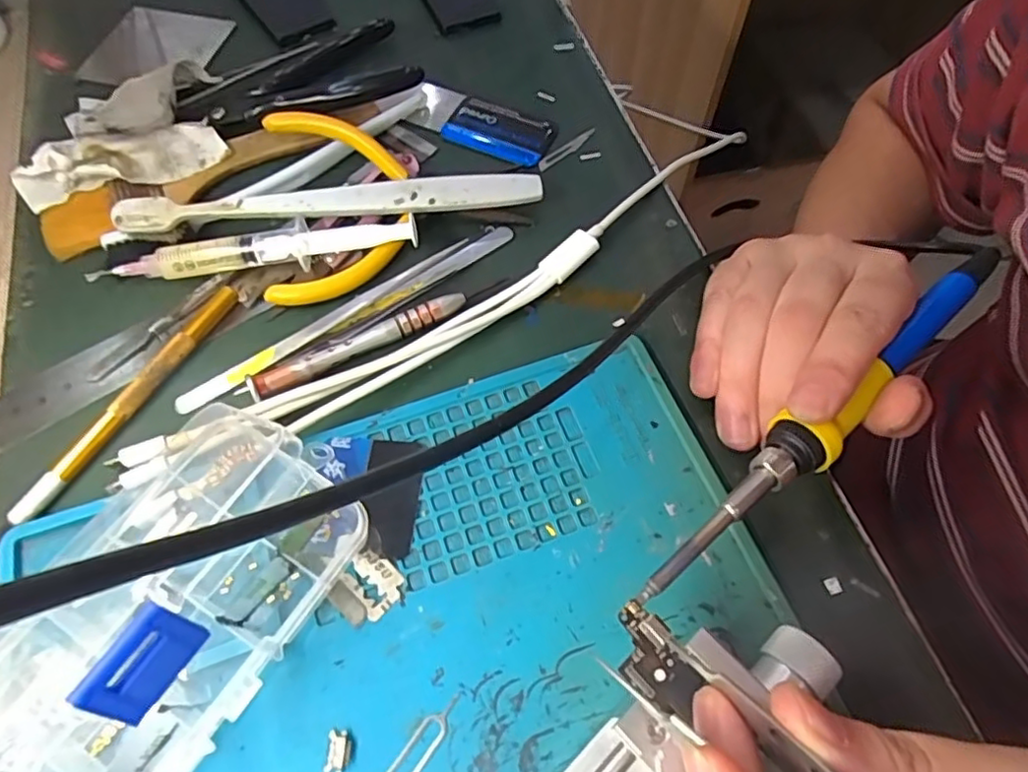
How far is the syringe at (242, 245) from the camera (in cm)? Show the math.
Edges: (112, 267), (417, 232)
Actual size across the view ~ 13.4 cm
Size in pixels = sqrt((417 - 112)**2 + (267 - 232)**2) = 307 px
Focal length ~ 620 px
Depth = focal length * actual size / size in pixels = 620 * 13.4 / 307 = 27.1 cm
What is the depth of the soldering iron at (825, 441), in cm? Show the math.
Edges: (636, 607), (994, 250)
Actual size across the view ~ 17.8 cm
Size in pixels = sqrt((994 - 636)**2 + (607 - 250)**2) = 506 px
Depth = focal length * actual size / size in pixels = 620 * 17.8 / 506 = 21.8 cm
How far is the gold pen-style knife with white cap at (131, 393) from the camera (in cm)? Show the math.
Edges: (236, 288), (12, 526)
Actual size across the view ~ 12.8 cm
Size in pixels = sqrt((236 - 12)**2 + (526 - 288)**2) = 327 px
Depth = focal length * actual size / size in pixels = 620 * 12.8 / 327 = 24.3 cm
